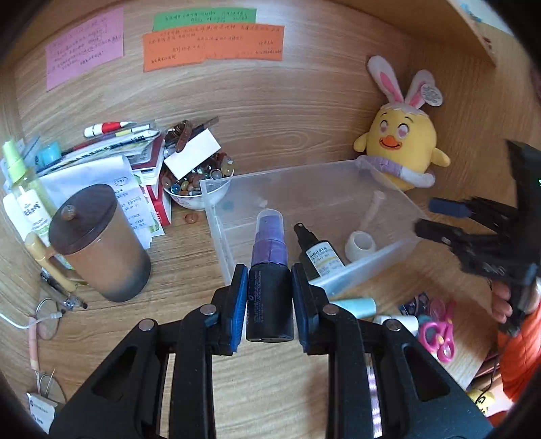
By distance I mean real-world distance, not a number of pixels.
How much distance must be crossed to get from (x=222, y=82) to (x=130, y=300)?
0.322 meters

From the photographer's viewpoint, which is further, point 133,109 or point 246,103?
point 246,103

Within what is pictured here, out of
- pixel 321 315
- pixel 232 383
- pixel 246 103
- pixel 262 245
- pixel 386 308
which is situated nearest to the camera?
pixel 321 315

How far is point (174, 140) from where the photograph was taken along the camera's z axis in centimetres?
24.2

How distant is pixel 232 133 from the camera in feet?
1.050

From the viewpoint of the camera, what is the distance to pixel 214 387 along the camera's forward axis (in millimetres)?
141

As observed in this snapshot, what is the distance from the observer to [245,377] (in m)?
0.151

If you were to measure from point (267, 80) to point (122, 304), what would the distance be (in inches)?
14.82

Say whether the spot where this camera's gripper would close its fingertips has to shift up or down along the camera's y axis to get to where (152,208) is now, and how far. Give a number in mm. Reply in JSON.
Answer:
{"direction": "up", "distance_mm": 48}

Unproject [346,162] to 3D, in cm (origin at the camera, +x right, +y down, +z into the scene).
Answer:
(11.6, -8.5, 29.5)

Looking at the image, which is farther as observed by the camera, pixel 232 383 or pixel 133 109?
pixel 133 109

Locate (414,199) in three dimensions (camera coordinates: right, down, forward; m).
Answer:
(0.310, -0.041, 0.366)

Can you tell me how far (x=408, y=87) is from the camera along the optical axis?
330mm

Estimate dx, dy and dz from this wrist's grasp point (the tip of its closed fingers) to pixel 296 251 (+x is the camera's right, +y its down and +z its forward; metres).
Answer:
(0.034, 0.008, 0.133)

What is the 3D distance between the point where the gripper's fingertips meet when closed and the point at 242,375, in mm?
118

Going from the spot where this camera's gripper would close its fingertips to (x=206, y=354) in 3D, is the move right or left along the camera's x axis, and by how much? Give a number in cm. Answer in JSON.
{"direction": "left", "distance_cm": 2.0}

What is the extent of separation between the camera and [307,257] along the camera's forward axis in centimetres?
21.5

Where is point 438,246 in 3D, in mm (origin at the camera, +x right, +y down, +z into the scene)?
(296, 49, 276)

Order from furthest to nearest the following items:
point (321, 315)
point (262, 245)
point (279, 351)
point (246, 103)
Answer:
point (246, 103) > point (279, 351) > point (262, 245) > point (321, 315)

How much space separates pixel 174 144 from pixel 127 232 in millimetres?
130

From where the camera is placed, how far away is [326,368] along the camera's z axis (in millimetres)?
159

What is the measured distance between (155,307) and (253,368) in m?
0.126

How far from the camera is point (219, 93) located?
267 mm

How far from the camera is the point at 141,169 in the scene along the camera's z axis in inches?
7.52

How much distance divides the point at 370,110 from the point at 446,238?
35.5 cm

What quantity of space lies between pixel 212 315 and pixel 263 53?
0.333 metres

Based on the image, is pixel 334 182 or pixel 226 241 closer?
pixel 226 241
